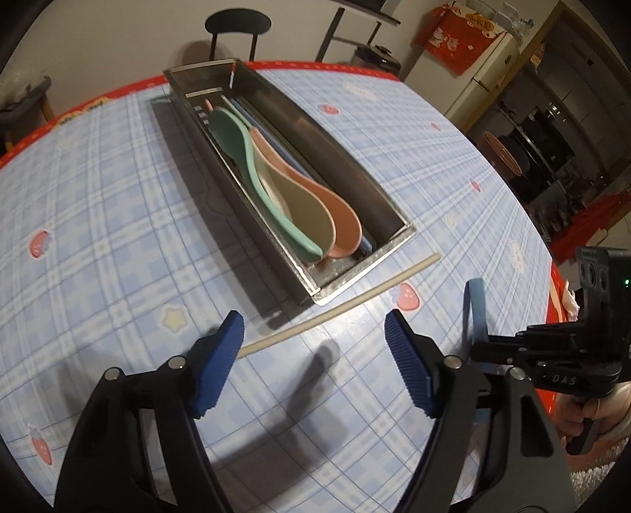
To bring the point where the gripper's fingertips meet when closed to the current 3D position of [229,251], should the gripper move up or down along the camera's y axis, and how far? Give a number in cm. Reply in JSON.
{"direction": "up", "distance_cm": 3.6}

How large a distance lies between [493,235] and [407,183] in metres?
0.168

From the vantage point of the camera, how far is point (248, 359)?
12.7 centimetres

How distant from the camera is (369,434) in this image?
0.409 ft

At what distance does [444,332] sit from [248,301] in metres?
0.162

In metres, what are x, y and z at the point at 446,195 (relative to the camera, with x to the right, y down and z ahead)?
(0.172, -0.076, 0.281)

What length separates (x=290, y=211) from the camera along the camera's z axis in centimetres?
16.4

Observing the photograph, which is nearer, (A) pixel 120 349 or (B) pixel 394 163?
(A) pixel 120 349

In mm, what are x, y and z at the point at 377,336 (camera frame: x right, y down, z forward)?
(44, 58, 161)

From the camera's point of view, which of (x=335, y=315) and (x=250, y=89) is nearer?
(x=335, y=315)

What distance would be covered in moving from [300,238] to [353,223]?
0.135 ft

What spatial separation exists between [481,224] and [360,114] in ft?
0.769

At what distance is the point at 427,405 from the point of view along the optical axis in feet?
0.204

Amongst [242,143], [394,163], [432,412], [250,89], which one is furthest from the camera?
[394,163]

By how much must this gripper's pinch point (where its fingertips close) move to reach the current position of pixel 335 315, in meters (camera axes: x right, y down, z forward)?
(0.014, 0.006, 0.026)

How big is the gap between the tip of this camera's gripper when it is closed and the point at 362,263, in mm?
39

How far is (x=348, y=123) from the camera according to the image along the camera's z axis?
0.281 meters

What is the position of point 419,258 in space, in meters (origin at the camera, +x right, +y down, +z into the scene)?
(0.094, 0.005, 0.208)

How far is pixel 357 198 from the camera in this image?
184mm

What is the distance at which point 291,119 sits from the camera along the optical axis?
200 millimetres

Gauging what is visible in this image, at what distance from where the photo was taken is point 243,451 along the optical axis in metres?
0.099

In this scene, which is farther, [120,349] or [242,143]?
[242,143]

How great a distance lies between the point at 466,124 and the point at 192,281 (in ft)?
7.444

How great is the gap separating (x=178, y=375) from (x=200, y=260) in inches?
3.63

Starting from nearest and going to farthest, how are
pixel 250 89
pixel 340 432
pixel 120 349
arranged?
pixel 120 349, pixel 340 432, pixel 250 89

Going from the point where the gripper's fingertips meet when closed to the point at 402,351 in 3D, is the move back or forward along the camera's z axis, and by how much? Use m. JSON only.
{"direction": "back", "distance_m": 0.038}

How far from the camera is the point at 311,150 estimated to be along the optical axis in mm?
199
